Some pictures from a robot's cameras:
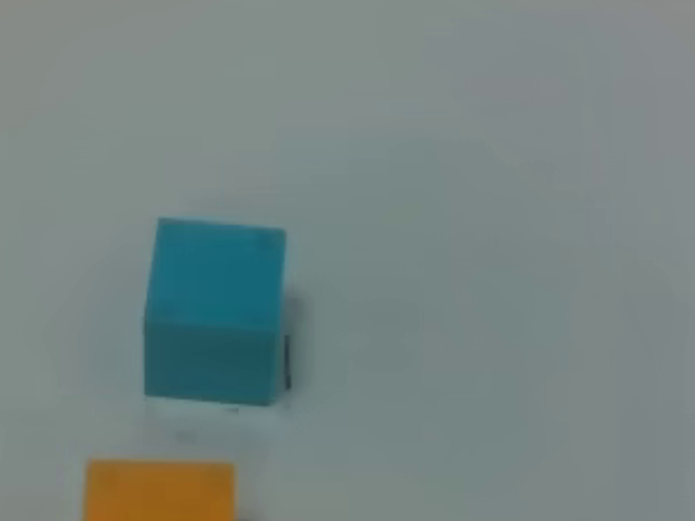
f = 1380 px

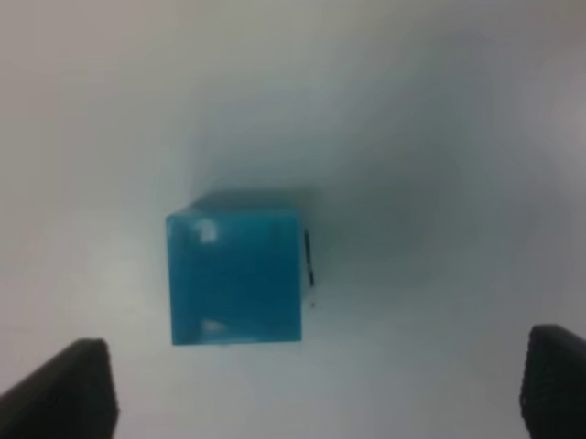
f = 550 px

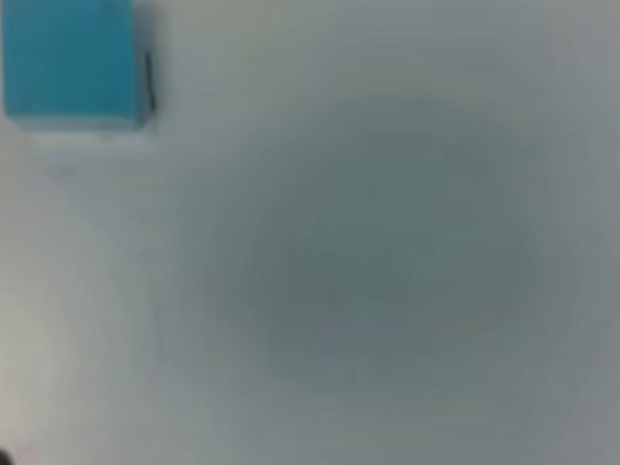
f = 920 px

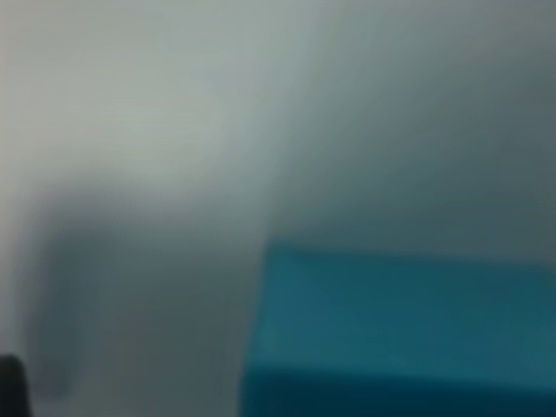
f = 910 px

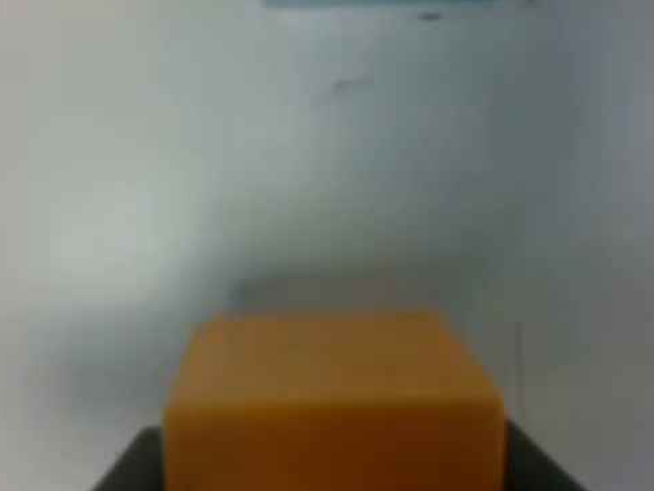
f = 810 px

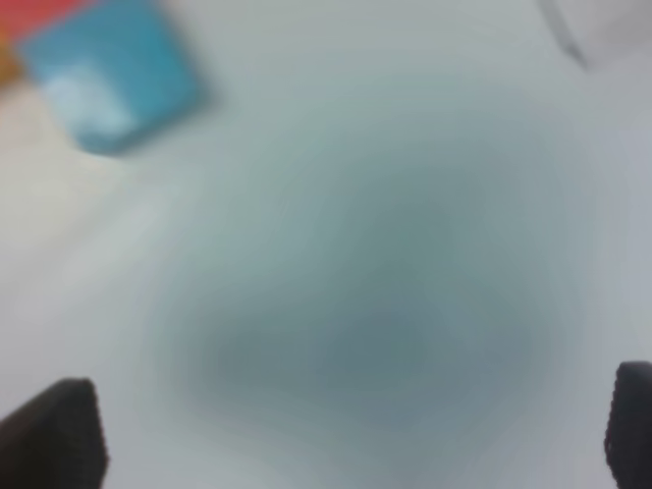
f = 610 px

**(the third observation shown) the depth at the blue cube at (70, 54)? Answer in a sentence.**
Measured from the camera, the blue cube at (70, 54) is 298 mm away.

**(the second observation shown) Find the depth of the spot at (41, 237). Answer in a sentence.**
The spot at (41, 237) has a depth from the camera of 203 mm.

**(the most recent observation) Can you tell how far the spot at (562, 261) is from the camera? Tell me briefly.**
The depth of the spot at (562, 261) is 267 mm.

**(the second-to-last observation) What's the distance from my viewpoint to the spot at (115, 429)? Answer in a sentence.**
The photo places the spot at (115, 429) at a depth of 146 mm.

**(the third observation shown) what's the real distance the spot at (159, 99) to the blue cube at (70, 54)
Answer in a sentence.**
The blue cube at (70, 54) lies at a distance from the spot at (159, 99) of about 50 mm.

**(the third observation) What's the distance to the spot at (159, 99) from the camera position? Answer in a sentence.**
The z-distance from the camera to the spot at (159, 99) is 343 mm.

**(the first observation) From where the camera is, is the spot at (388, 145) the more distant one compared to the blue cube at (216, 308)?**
Yes.

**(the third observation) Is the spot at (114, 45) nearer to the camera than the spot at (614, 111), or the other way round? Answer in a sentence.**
For the spot at (614, 111) versus the spot at (114, 45), closer to the camera is the spot at (114, 45).

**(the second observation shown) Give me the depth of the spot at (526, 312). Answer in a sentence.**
The z-distance from the camera to the spot at (526, 312) is 205 mm.

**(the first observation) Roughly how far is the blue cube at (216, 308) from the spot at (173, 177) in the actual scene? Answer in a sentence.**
The vector from the blue cube at (216, 308) to the spot at (173, 177) has a length of 109 mm.

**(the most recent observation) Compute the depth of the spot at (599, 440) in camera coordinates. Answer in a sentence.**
The distance from the camera to the spot at (599, 440) is 280 mm.

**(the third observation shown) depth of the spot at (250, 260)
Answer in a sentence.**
The camera is separated from the spot at (250, 260) by 341 mm.

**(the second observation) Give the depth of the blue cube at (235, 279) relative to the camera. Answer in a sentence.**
Measured from the camera, the blue cube at (235, 279) is 161 mm away.

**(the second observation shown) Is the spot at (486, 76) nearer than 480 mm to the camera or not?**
Yes.

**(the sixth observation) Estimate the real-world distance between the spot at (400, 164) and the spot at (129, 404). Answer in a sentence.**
The spot at (400, 164) and the spot at (129, 404) are 143 mm apart.

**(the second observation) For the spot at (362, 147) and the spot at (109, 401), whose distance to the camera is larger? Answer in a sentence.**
Between the spot at (362, 147) and the spot at (109, 401), the object deeper in the scene is the spot at (362, 147).

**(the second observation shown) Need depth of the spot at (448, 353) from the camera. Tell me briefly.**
The depth at the spot at (448, 353) is 206 mm.

